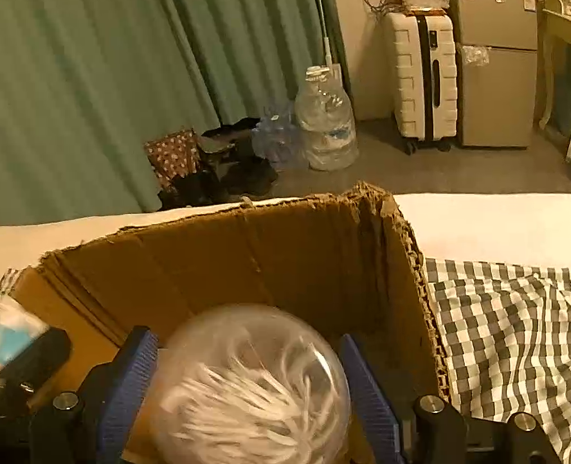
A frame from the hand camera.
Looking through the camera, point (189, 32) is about 1.70 meters away.
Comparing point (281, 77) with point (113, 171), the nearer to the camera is point (113, 171).
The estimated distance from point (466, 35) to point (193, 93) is 1.53 meters.
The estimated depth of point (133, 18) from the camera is 1.39 meters.
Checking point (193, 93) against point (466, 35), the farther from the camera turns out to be point (193, 93).
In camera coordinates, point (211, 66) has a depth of 1.83 meters.
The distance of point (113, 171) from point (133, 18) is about 0.84 meters.
